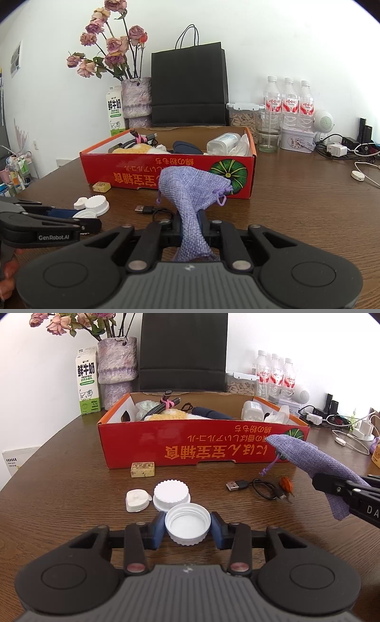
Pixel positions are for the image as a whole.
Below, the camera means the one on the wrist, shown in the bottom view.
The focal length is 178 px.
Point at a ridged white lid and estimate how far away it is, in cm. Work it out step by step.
Position in the image: (171, 494)
Opposite edges: (152, 501), (187, 487)
Span in pixels = sqrt((187 - 152)^2 + (501 - 487)^2) = 38 px
Physical span ≈ 4.0 cm
Depth = focal length * physical span / span in pixels = 178 * 4.0 / 38 = 18.7 cm
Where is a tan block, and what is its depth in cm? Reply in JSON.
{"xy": [142, 469], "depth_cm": 22.6}
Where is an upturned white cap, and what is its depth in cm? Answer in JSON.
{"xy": [187, 525], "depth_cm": 14.5}
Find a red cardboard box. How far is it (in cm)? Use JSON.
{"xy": [147, 441], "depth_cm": 22.3}
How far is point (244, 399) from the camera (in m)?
0.425
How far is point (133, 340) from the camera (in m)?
0.409
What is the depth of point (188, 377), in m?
0.470
